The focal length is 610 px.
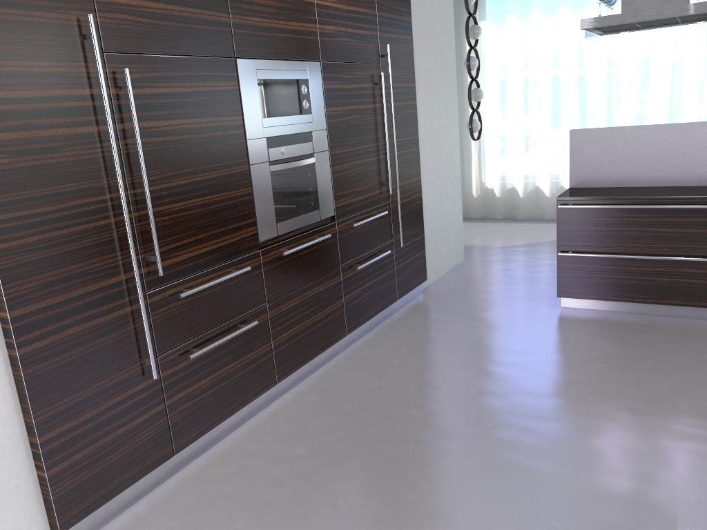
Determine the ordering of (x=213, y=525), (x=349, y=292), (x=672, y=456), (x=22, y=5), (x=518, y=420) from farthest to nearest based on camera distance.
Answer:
(x=349, y=292) → (x=518, y=420) → (x=672, y=456) → (x=213, y=525) → (x=22, y=5)

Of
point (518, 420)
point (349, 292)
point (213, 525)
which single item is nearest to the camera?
point (213, 525)

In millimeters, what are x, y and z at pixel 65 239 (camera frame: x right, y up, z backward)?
(-1092, 96, -2325)

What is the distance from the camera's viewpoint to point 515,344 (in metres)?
4.06

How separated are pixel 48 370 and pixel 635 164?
4.12 m

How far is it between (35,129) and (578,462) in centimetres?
259

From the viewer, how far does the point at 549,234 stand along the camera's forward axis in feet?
23.4

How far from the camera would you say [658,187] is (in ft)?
14.7

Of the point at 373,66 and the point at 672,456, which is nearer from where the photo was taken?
the point at 672,456

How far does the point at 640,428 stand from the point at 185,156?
2.51 meters

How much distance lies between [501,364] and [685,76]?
193 inches

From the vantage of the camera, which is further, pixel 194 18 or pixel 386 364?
pixel 386 364

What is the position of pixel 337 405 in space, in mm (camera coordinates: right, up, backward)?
(-91, -788, -3435)

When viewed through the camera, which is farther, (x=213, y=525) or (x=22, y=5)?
(x=213, y=525)

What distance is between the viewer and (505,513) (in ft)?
7.94

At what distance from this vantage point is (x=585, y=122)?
741 centimetres

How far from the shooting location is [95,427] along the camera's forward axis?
8.14ft

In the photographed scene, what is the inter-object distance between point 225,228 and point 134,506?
134 centimetres

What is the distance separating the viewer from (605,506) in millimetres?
2407

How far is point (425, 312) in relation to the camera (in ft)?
15.9

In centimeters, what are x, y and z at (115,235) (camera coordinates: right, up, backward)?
(-98, 12, -252)

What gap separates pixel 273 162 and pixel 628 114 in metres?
5.34

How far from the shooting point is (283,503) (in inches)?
103
